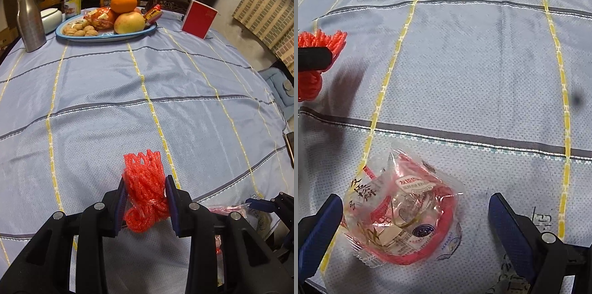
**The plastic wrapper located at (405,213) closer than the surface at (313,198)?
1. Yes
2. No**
1.

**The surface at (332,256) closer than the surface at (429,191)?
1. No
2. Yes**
1.

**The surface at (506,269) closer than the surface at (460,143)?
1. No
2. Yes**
2.

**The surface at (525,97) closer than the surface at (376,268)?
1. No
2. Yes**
1.

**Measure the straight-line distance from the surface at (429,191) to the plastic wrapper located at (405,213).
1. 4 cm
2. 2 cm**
2.

